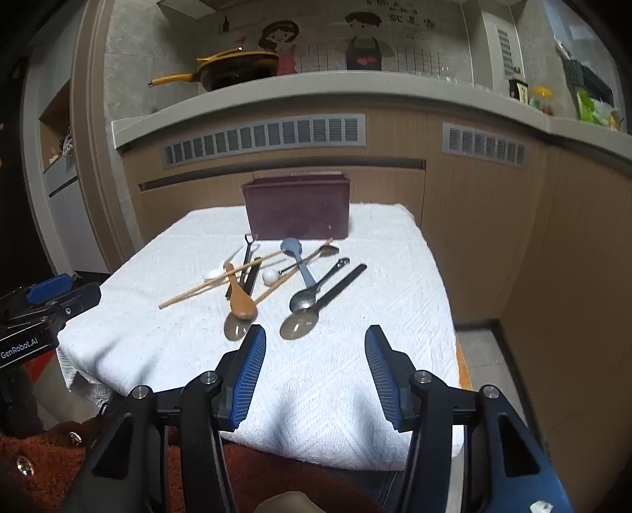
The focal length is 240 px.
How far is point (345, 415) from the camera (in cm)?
16.7
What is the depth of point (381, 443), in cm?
14.3
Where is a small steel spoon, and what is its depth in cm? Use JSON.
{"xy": [303, 298], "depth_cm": 29.1}
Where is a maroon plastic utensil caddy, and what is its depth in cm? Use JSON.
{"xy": [306, 207], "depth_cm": 39.8}
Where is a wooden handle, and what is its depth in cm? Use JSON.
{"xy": [185, 294], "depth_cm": 30.4}
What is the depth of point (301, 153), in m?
0.551
